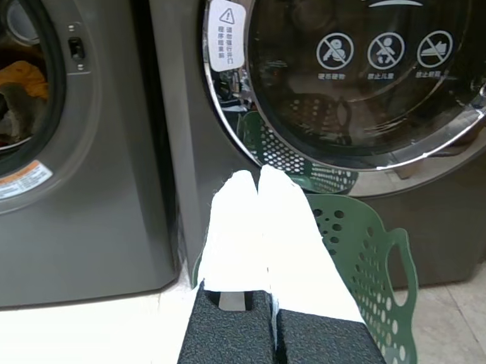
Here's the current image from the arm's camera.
Moving the white label near [228, 12] over to the laundry basket near [320, 179] requires a horizontal shift in the frame to the right.
the on-screen vertical direction for getting the white label near [228, 12] to the laundry basket near [320, 179] is down
